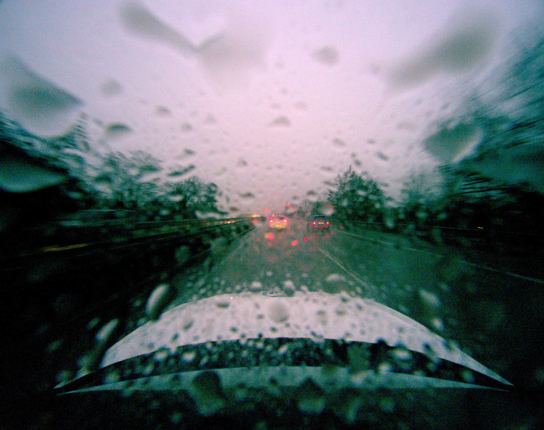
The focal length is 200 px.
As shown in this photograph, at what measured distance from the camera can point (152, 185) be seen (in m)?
28.6

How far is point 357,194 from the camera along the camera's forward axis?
32.6 metres

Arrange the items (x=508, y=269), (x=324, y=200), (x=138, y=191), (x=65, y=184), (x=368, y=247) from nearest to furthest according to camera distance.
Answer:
1. (x=508, y=269)
2. (x=368, y=247)
3. (x=324, y=200)
4. (x=65, y=184)
5. (x=138, y=191)

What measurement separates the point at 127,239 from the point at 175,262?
5.11 feet

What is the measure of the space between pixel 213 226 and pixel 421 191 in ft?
74.7

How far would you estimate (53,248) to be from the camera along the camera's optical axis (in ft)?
13.4

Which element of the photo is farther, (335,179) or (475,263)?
(335,179)

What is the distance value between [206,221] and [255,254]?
4.88 metres

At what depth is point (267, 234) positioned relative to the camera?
718 inches

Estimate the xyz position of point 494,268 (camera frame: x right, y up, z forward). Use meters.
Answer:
(5.97, -1.48, 5.57)

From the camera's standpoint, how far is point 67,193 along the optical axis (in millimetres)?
20174

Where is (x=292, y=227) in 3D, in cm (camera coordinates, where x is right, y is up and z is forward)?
(152, -122, 1823)

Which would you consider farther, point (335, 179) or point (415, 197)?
point (335, 179)

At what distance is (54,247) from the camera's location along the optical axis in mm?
3917

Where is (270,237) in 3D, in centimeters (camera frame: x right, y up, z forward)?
(-51, -208, 1820)

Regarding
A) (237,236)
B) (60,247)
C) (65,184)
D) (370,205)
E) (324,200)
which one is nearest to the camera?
(60,247)

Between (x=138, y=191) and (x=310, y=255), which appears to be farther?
(x=138, y=191)

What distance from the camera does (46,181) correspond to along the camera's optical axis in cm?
2004

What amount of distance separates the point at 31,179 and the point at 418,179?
126 feet

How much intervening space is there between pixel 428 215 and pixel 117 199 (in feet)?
115

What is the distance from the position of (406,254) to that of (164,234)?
880cm

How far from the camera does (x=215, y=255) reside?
781cm

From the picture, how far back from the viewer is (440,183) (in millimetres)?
14823
